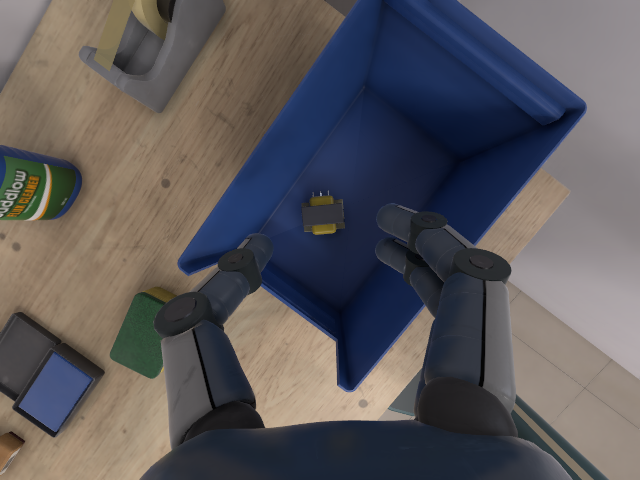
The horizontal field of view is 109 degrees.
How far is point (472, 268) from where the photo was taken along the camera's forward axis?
67 millimetres

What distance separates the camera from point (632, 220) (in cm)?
38.5

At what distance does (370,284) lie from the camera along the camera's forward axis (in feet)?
0.83

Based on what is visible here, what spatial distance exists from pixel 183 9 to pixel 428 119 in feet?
0.89

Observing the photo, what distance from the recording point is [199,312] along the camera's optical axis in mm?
75

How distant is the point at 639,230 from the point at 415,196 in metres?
0.46

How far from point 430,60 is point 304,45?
0.17 metres

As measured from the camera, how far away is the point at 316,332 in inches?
11.92

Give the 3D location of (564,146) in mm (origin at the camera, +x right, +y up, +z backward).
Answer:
(373, 143, -350)

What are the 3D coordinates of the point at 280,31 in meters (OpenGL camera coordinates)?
(-0.047, 0.248, -0.273)

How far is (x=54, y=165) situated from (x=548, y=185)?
583mm

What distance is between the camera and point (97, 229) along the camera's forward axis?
0.30 metres

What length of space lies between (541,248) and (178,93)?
928 mm

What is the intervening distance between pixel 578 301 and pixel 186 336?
1.25 meters

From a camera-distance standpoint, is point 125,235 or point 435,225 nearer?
point 435,225

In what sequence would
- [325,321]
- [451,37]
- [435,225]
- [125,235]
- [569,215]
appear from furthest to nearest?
[569,215]
[125,235]
[325,321]
[451,37]
[435,225]

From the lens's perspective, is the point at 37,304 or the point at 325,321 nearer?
the point at 325,321

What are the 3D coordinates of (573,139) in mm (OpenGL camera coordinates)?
(366, 145, -332)

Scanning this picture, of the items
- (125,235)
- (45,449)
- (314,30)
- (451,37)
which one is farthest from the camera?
(45,449)

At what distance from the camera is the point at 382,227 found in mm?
107

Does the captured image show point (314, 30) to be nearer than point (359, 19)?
No

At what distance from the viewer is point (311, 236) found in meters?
0.27

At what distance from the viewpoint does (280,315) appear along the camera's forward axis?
30.3 cm
